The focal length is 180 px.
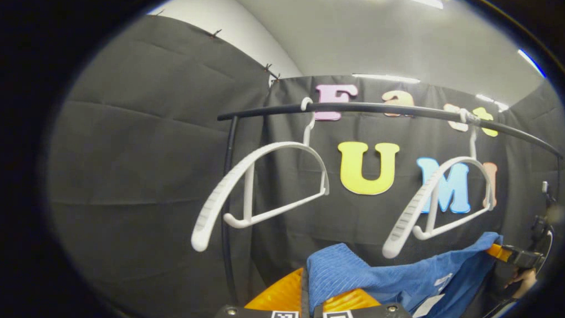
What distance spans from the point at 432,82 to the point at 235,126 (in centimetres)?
310.8

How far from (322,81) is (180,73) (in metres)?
0.959

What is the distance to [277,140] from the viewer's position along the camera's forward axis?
1131mm

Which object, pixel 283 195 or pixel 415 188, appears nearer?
pixel 415 188

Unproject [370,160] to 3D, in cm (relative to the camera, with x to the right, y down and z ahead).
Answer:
(47.1, 0.2, 87.0)

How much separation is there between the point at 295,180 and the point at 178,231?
2.378ft

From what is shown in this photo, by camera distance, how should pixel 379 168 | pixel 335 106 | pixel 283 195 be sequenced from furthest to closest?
pixel 283 195
pixel 379 168
pixel 335 106

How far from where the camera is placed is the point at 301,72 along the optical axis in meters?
2.866

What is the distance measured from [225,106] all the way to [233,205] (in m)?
0.658

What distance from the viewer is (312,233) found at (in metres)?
0.838

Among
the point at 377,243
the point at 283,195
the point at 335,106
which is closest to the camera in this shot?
the point at 335,106

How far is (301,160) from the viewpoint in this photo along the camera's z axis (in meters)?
1.038

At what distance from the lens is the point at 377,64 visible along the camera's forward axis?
2.055 metres

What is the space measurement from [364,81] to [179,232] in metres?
1.541

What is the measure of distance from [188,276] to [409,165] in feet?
4.532

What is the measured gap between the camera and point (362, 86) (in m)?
1.050

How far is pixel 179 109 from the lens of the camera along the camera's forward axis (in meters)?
0.746

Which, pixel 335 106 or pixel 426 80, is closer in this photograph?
pixel 335 106

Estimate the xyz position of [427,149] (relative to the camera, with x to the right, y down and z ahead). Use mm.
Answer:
(783, -85, 736)

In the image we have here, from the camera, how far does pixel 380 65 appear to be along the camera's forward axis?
6.731 feet

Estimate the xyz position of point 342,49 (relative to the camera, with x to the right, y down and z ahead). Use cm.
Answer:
(78.4, -184.0, 200.7)

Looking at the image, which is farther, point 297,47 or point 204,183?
point 297,47

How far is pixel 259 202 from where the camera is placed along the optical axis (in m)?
1.071
